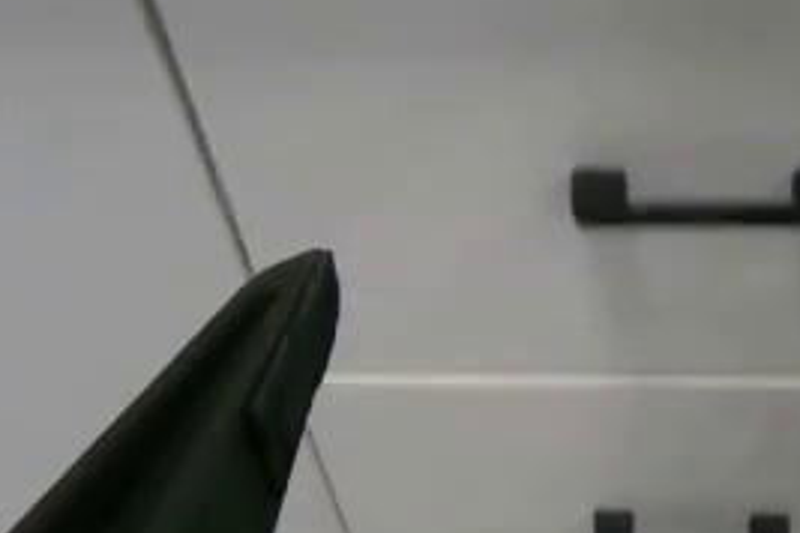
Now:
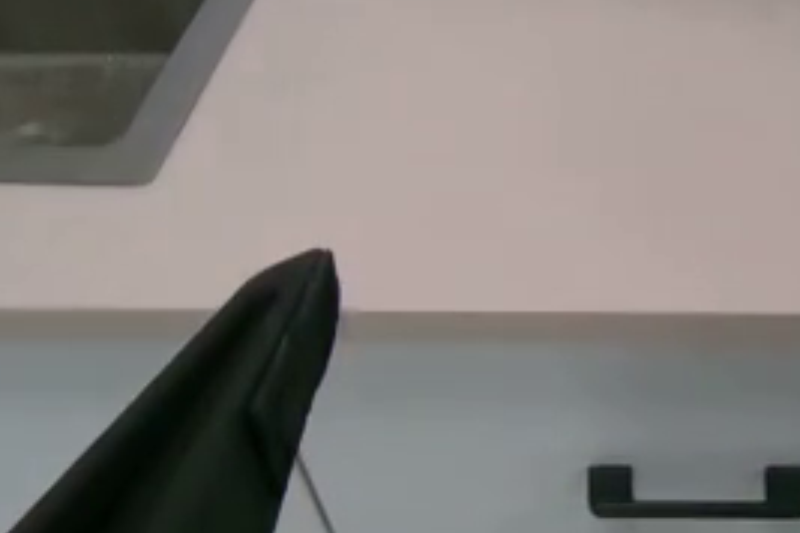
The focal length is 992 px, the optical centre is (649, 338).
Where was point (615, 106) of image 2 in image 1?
out of view
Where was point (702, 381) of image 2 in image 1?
out of view
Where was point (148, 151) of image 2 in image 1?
out of view
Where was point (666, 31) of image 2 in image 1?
out of view
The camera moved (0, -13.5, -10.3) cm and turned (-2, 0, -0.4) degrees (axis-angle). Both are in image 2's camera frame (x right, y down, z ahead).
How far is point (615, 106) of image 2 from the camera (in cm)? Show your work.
In image 1: out of view, so can't triangulate
Depth ≈ 43.8 cm
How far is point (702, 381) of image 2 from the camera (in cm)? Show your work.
In image 1: out of view, so can't triangulate
Depth ≈ 39.7 cm
